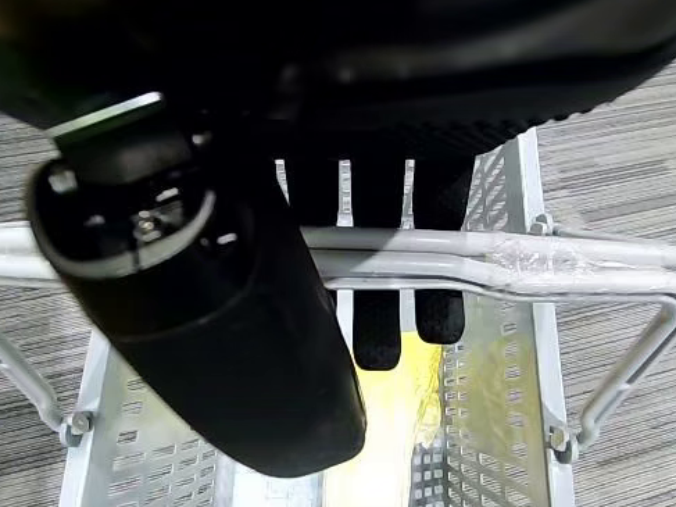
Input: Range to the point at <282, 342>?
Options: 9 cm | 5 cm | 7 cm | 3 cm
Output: 7 cm
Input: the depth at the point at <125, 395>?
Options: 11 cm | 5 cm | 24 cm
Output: 24 cm
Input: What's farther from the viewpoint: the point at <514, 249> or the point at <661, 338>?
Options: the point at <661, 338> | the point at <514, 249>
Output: the point at <661, 338>
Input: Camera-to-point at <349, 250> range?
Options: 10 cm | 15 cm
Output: 10 cm
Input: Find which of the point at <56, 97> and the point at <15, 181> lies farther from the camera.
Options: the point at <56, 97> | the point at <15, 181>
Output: the point at <15, 181>
